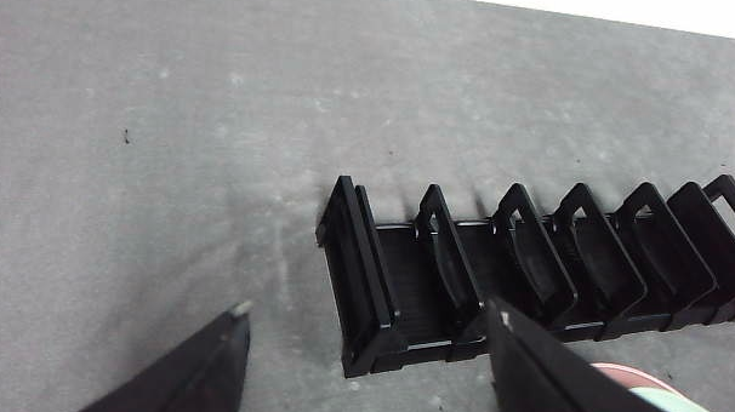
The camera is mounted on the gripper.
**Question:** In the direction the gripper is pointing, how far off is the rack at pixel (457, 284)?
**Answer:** Measured along the approach axis, the fingertips are short of the rack at pixel (457, 284) by 242 mm.

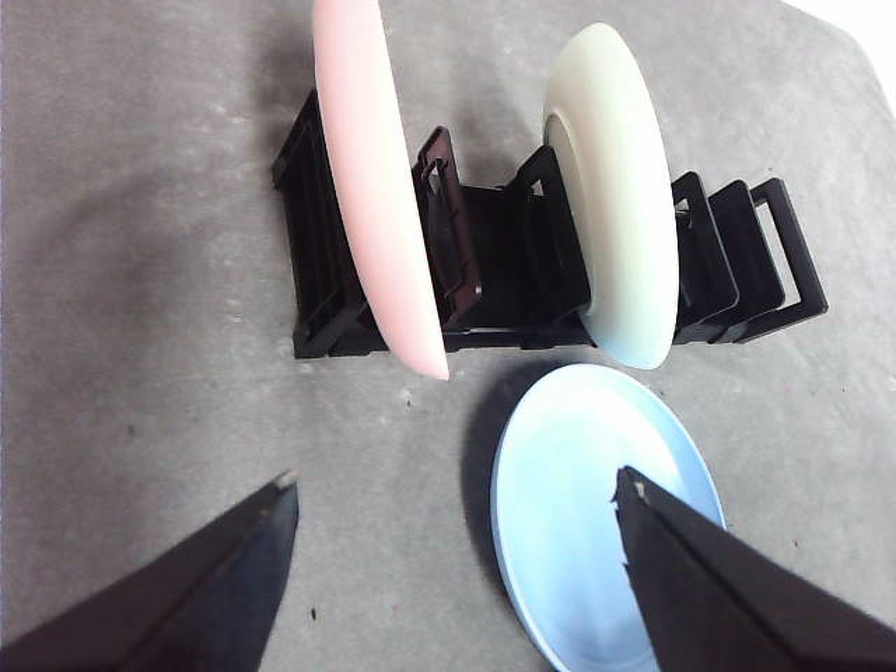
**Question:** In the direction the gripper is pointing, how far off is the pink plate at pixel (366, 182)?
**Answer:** Measured along the approach axis, the fingertips are short of the pink plate at pixel (366, 182) by 123 mm.

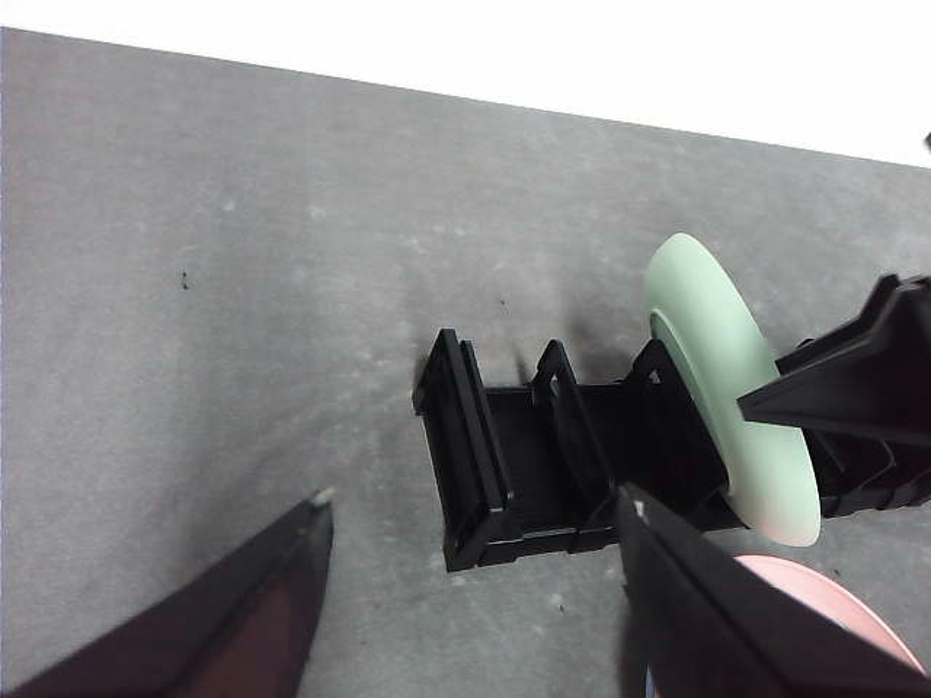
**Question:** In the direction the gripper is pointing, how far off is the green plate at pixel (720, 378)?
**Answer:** Measured along the approach axis, the fingertips are short of the green plate by 206 mm.

